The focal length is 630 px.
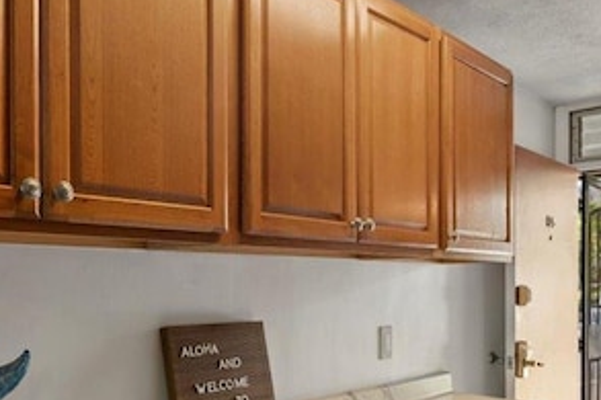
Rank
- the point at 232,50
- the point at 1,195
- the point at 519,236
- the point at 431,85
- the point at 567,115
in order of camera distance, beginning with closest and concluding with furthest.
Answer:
the point at 1,195, the point at 232,50, the point at 431,85, the point at 519,236, the point at 567,115

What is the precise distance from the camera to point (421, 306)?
2.59 meters

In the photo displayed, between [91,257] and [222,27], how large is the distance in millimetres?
602

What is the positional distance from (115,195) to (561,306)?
2813 millimetres

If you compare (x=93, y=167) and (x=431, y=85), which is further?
(x=431, y=85)

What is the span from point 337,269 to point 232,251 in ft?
1.99

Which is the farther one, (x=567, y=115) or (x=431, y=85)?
(x=567, y=115)

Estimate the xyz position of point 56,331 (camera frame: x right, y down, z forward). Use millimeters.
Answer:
(-558, 300, 1378)

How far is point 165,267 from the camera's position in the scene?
1630mm

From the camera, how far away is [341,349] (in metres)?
2.16

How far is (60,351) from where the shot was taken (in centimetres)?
138

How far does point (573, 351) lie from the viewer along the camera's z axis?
3417 mm

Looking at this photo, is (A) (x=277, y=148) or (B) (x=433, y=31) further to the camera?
(B) (x=433, y=31)

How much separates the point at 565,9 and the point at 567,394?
6.38 ft

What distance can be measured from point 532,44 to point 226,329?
1.85 metres

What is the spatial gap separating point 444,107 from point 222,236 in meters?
1.01

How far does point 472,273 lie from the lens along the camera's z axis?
9.65ft

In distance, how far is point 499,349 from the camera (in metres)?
2.96

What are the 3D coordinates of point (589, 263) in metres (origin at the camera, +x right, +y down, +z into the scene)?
(1.69, 0.39, 3.81)

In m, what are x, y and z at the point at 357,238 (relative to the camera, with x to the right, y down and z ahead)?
(0.15, 0.11, 1.70)

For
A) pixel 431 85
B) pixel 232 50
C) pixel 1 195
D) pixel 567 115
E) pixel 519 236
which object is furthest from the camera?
pixel 567 115

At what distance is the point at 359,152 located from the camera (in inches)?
68.3

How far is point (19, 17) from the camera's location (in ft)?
3.41
